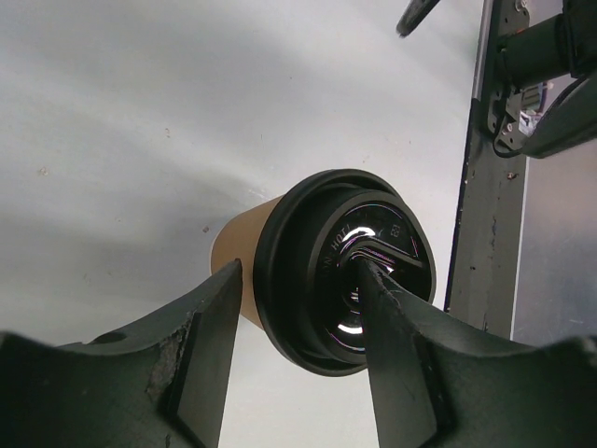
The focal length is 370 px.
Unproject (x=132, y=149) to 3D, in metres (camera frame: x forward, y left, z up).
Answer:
(0.196, 0.091, 0.042)

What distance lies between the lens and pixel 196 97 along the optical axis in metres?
0.218

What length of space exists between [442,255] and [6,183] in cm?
33.4

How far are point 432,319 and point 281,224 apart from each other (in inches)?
2.70

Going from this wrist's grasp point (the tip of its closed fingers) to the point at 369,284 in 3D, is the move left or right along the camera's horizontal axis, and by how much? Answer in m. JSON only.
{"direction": "right", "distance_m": 0.025}

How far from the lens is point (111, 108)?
190 mm

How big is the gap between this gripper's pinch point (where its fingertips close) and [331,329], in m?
0.028

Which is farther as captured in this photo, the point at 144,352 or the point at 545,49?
the point at 545,49

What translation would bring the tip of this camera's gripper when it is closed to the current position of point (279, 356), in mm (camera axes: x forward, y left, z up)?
(93, 13, -68)

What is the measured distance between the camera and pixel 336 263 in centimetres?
13.9

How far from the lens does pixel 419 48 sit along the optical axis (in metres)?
0.348

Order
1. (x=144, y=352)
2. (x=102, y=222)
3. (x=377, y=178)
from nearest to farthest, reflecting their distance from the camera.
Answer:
(x=144, y=352) → (x=377, y=178) → (x=102, y=222)

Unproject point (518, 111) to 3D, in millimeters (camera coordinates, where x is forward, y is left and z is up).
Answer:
(428, -257, 137)

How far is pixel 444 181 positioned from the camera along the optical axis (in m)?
0.361

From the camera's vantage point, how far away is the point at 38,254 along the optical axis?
0.169 metres

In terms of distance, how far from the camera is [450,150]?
369mm

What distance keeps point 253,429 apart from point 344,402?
78 millimetres

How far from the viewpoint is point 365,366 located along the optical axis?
0.154 m

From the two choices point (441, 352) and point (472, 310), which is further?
point (472, 310)

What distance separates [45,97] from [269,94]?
0.128m

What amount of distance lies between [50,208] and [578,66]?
457 mm

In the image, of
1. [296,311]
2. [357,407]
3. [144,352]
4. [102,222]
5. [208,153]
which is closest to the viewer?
[144,352]

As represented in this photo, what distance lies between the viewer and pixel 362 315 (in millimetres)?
137

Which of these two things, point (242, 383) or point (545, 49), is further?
point (545, 49)

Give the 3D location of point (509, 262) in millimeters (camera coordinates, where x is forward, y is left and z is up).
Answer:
(421, -242, -42)

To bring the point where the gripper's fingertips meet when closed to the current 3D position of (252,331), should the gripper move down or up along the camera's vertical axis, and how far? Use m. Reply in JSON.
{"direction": "down", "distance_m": 0.049}

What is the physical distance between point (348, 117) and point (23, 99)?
0.208m
